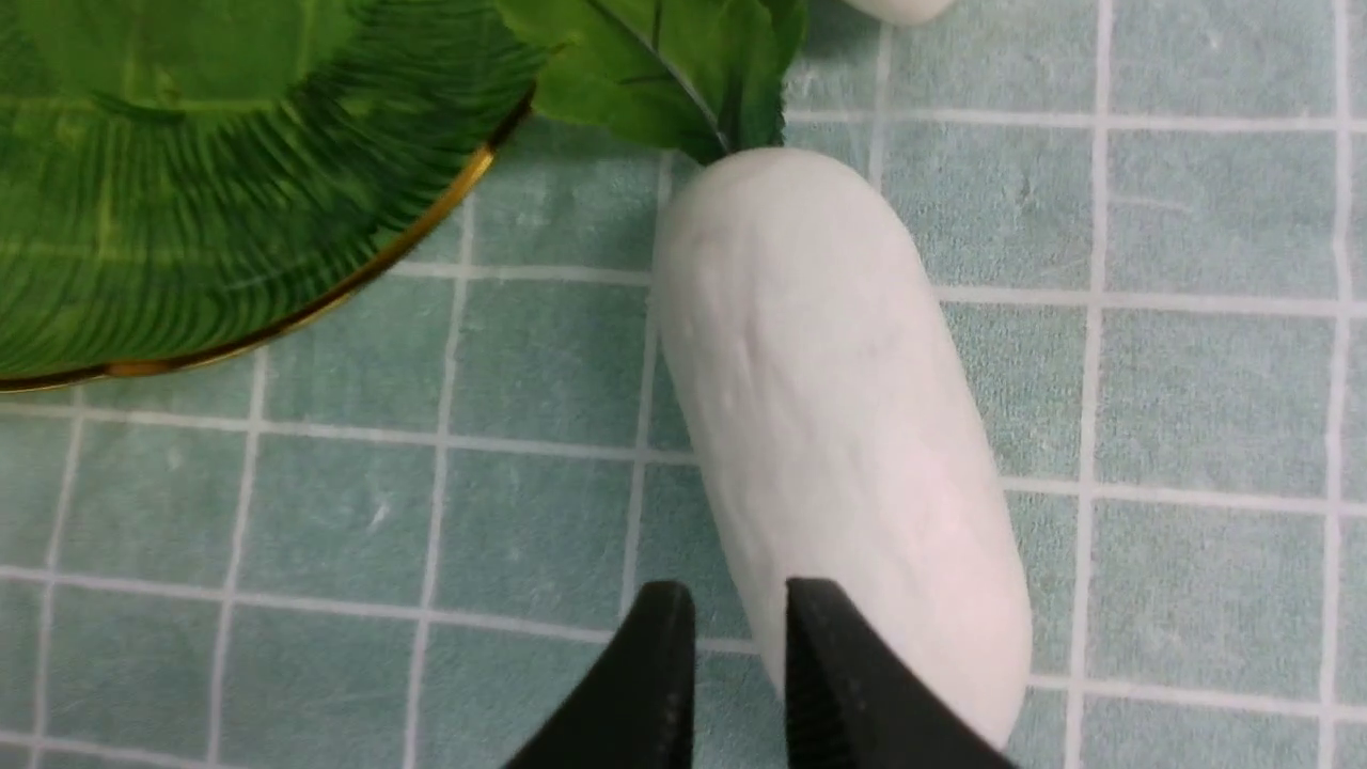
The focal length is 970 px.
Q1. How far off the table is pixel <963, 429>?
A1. approximately 4.0 centimeters

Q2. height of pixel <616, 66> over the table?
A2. approximately 3.3 centimeters

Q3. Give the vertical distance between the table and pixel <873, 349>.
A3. approximately 4.8 centimeters

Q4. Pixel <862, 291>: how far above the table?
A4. approximately 4.7 centimeters

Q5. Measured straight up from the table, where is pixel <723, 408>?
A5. approximately 4.8 centimeters

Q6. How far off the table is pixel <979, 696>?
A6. approximately 4.1 centimeters

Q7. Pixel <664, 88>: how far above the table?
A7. approximately 2.7 centimeters

